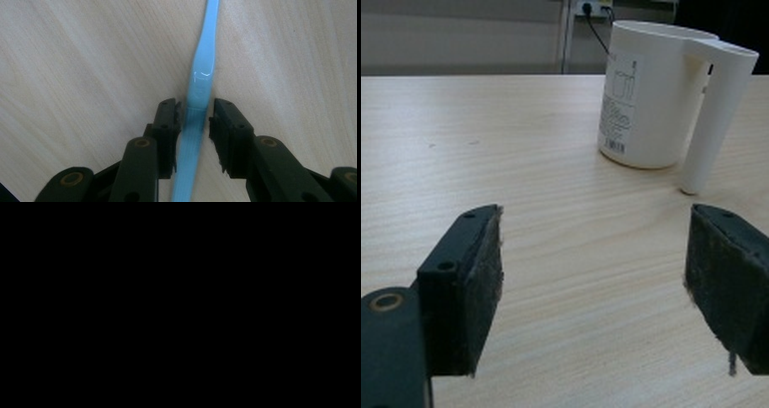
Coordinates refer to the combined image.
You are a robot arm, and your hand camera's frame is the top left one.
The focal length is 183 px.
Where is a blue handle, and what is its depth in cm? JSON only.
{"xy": [204, 51], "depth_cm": 9.8}
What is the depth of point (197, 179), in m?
0.129
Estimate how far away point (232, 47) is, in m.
0.098
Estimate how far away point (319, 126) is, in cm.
11.4
